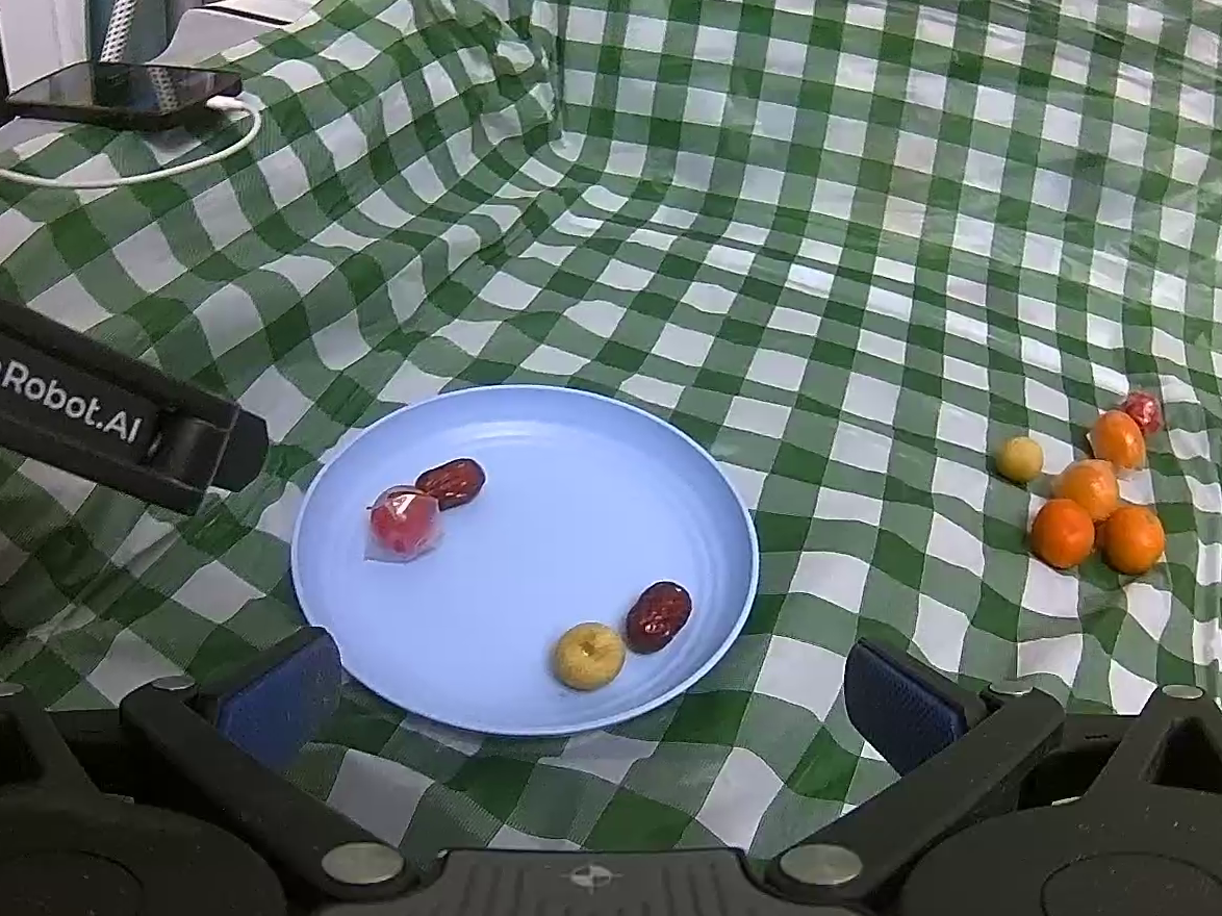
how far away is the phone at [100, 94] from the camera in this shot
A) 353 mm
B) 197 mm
A) 353 mm
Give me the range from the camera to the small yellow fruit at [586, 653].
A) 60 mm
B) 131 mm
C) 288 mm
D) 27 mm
C) 288 mm
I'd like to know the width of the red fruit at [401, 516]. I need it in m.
0.030 m.
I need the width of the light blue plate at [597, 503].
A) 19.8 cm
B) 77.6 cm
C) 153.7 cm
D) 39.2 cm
A) 19.8 cm
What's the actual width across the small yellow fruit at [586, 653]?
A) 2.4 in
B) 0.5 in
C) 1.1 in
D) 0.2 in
C) 1.1 in
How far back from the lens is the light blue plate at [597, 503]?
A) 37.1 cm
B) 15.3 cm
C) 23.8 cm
A) 37.1 cm
